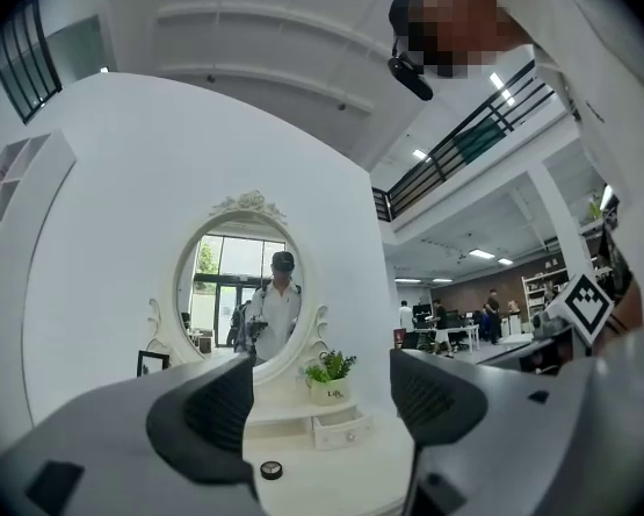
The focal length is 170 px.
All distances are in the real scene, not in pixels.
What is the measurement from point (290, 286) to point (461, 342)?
608.6 centimetres

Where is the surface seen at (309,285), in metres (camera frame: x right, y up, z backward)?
(-0.048, -0.103, -0.653)

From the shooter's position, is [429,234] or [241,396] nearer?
[241,396]

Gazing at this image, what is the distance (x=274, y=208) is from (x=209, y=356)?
1.963ft

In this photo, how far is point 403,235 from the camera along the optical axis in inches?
123.32

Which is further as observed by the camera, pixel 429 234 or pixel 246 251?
pixel 429 234

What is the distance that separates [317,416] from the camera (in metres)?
0.400

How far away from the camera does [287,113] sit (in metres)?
3.824

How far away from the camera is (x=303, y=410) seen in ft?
1.347

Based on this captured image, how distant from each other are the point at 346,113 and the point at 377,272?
4.968m

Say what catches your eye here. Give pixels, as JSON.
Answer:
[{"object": "compact", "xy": [270, 470]}]

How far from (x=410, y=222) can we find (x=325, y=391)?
125.07 inches

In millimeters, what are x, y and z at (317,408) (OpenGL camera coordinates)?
(-15, -450, -424)

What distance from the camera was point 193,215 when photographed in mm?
575

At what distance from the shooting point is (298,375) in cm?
53.6

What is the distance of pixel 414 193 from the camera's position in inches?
120.50

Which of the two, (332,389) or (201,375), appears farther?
(332,389)

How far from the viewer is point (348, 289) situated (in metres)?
0.765
